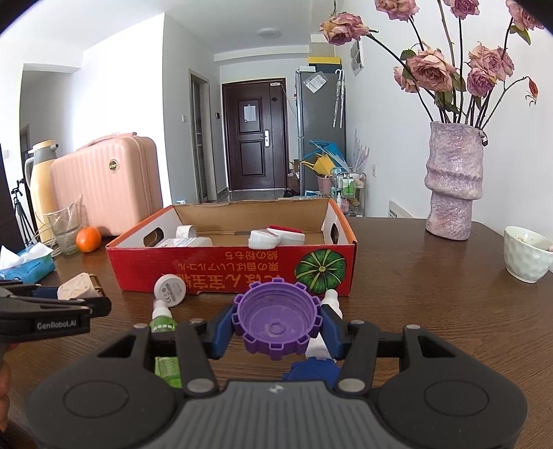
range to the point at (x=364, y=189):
198 centimeters
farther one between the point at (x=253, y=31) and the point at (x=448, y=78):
The point at (x=253, y=31)
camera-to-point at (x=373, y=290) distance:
32 centimeters
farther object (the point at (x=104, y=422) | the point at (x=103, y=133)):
The point at (x=103, y=133)
